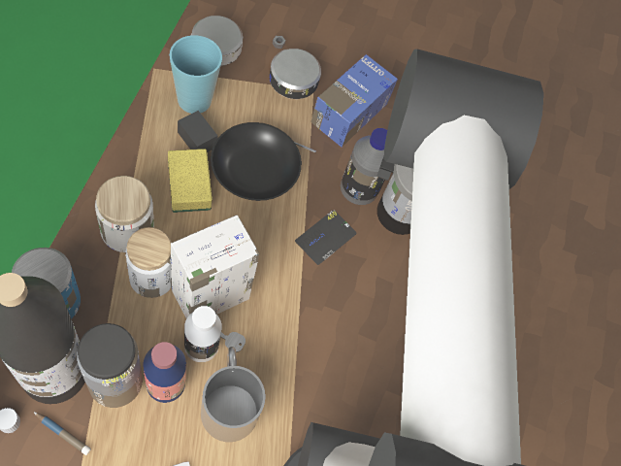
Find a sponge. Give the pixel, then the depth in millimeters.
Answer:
[189, 181], 1151 millimeters

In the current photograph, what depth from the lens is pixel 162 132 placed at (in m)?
1.22

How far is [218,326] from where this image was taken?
1.00m

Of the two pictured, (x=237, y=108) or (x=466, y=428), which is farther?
(x=237, y=108)

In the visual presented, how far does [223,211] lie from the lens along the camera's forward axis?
1175 mm

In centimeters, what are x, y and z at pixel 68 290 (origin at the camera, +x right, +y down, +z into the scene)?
(-31.4, 7.5, 99.0)

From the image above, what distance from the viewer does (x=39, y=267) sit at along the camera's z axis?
97.8 cm

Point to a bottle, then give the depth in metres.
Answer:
(165, 372), 0.937 metres

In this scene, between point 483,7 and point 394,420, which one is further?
point 483,7

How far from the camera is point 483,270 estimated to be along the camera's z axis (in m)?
0.52

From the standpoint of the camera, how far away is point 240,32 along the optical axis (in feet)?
4.22

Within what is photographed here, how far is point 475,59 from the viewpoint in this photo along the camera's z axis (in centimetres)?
138.7

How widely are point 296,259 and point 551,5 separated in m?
0.75

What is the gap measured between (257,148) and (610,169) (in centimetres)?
61.4

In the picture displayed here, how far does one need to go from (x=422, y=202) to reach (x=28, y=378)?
1.841 ft

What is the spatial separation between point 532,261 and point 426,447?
830mm

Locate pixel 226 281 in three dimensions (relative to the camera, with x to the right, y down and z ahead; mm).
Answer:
(-110, 63, 998)

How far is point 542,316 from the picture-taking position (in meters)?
1.18

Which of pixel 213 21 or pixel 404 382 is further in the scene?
pixel 213 21
